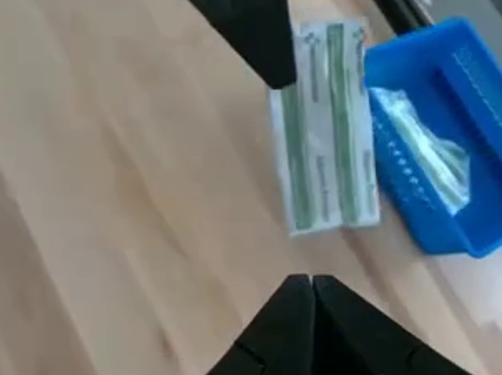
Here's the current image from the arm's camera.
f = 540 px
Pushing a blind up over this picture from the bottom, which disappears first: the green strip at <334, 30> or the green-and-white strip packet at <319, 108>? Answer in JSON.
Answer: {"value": "the green-and-white strip packet"}
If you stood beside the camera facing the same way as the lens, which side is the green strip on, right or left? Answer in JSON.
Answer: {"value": "right"}
